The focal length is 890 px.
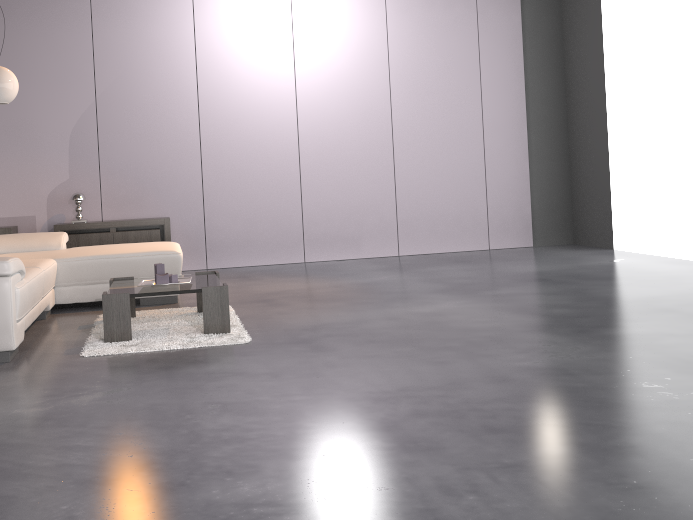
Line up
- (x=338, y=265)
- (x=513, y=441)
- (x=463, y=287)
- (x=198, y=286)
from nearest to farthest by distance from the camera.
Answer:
(x=513, y=441)
(x=198, y=286)
(x=463, y=287)
(x=338, y=265)

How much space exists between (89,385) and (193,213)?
197 inches

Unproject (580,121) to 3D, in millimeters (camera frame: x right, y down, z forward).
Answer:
(2469, -1462, 9335)

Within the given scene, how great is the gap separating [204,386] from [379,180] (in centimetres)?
564

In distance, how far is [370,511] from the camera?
2.36 m

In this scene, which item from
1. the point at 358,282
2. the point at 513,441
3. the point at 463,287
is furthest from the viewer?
the point at 358,282

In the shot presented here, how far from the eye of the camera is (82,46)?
8.49 m

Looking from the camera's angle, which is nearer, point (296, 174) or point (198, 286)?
point (198, 286)

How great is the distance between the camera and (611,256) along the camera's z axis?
326 inches

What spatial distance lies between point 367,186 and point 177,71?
2.27 meters

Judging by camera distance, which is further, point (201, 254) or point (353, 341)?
point (201, 254)

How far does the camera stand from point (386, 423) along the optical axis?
315 cm

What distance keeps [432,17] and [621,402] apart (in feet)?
21.8

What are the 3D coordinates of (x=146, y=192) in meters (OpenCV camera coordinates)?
(-1.99, -0.67, 8.74)

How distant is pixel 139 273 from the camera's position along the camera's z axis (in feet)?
21.1

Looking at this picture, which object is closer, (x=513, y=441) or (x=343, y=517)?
(x=343, y=517)

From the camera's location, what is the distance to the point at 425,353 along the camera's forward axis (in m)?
4.31

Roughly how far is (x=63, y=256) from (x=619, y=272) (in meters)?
4.24

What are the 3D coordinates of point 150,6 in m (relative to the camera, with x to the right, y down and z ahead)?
(-1.95, -2.52, 8.58)

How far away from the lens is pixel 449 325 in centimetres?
505

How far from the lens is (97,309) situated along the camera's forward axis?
6399 mm

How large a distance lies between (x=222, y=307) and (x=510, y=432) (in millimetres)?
2429

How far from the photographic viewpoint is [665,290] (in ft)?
19.6
